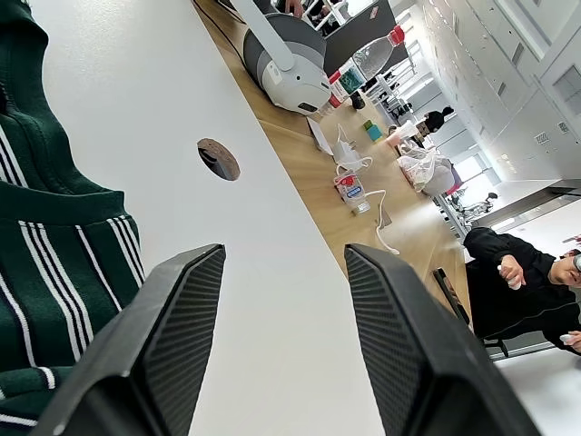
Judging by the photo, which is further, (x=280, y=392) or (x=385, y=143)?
(x=385, y=143)

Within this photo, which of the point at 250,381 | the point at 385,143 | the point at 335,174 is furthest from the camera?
the point at 385,143

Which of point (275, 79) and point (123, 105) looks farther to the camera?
point (275, 79)

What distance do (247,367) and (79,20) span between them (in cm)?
30.6

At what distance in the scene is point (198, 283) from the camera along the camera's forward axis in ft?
0.256

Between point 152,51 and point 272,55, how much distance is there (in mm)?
177

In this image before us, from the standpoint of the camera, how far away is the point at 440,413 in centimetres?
5.2

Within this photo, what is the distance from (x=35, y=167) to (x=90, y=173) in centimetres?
3.2

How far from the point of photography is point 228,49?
16.85 inches

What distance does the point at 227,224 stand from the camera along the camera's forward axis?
0.241 m

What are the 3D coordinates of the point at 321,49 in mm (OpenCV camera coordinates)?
(53, -299, 448)

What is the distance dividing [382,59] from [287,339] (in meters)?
0.610

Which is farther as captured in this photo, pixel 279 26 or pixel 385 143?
pixel 385 143

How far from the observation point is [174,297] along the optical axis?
0.211 ft

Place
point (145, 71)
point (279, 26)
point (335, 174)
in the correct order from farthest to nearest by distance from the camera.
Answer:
point (335, 174) > point (279, 26) > point (145, 71)

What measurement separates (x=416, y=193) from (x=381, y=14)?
738mm

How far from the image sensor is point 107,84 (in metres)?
0.215

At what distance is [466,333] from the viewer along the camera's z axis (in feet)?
0.185

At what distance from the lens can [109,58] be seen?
0.229 metres

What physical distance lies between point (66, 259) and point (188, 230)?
0.264 ft

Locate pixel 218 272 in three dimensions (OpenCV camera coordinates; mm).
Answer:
(-25, 14, 97)

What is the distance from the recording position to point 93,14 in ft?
0.787

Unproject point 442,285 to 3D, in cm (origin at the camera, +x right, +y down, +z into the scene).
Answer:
(40.3, 13.6, 72.5)
